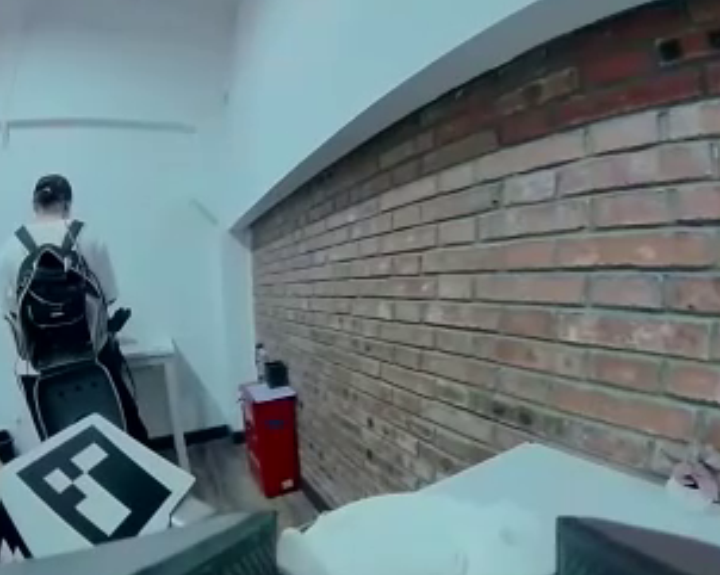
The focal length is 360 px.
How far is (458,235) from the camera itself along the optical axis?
0.73 metres

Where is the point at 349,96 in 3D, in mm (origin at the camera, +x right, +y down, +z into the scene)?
(-34, -466, 846)

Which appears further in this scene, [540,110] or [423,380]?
[423,380]

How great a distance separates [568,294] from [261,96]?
1.60 m

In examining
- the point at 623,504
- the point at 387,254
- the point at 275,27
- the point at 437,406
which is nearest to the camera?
the point at 623,504

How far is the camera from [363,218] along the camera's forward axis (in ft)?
3.51

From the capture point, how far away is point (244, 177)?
178.6 centimetres

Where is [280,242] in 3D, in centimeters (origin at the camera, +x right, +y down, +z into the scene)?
(-39.3, -22.4, 177.9)

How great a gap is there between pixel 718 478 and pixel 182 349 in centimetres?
247.5

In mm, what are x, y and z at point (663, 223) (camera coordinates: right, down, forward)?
(398, -98, 379)

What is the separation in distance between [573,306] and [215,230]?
2.25m

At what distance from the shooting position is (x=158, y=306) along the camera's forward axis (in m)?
2.13

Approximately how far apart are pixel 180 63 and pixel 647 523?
3042 millimetres

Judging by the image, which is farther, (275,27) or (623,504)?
(275,27)

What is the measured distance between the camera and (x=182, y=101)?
2209mm

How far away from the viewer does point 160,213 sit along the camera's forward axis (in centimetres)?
215.3

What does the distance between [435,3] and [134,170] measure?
2.15 meters

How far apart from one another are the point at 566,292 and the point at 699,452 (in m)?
0.30

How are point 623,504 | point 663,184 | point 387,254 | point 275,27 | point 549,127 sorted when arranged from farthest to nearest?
1. point 275,27
2. point 387,254
3. point 549,127
4. point 663,184
5. point 623,504

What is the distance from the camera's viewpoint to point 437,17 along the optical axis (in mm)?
568

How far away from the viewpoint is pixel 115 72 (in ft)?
6.52

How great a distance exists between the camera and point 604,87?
44.5 centimetres

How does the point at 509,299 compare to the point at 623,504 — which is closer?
the point at 623,504
